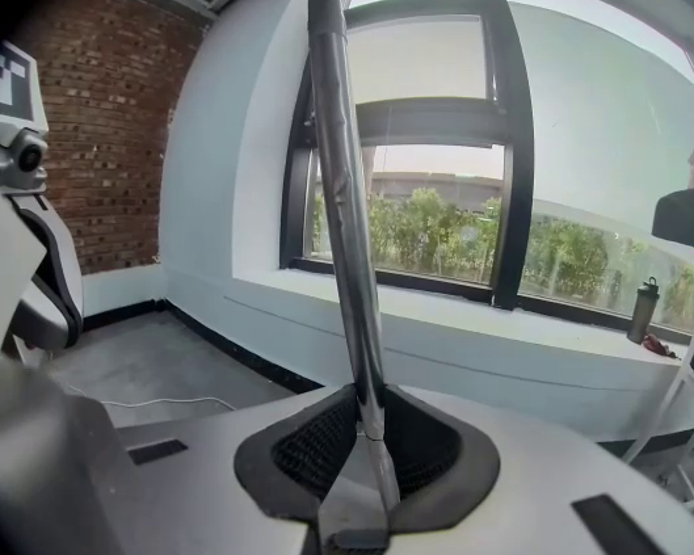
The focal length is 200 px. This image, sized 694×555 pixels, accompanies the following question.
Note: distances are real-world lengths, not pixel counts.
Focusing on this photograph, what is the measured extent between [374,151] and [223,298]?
872 millimetres

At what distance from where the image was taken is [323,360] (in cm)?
55.7

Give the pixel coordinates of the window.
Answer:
[428,228]

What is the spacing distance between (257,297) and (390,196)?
24.82 inches

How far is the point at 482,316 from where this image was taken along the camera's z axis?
0.45 meters

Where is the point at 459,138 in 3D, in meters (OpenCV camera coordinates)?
(0.399, -0.525, 0.589)

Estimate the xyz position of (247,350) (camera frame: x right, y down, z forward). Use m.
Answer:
(-0.403, 0.285, 0.735)

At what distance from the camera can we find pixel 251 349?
72.3 centimetres

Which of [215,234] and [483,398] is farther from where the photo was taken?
[215,234]

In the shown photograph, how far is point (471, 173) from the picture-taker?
61.4cm

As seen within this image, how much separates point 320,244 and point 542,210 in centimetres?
94.9

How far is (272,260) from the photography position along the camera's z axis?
876 millimetres

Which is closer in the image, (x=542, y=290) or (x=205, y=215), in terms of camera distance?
(x=542, y=290)

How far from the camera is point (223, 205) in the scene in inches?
27.22

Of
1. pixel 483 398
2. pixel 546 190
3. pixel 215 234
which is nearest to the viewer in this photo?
pixel 483 398

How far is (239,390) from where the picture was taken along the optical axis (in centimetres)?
62.0

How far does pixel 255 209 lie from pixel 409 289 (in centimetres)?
66.7

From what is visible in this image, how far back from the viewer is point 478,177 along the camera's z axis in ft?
1.99
